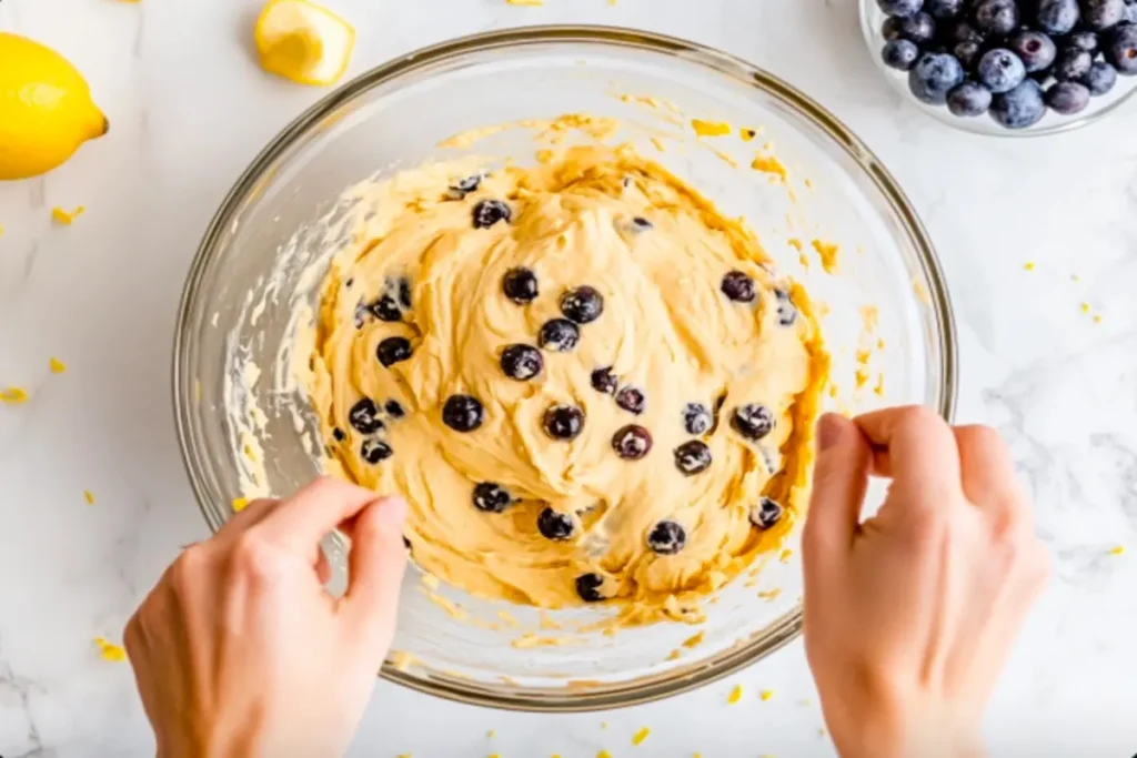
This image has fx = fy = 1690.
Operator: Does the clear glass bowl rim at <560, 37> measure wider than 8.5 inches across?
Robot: yes
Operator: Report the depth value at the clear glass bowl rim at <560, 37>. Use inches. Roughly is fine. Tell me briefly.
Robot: 24 inches from the camera.
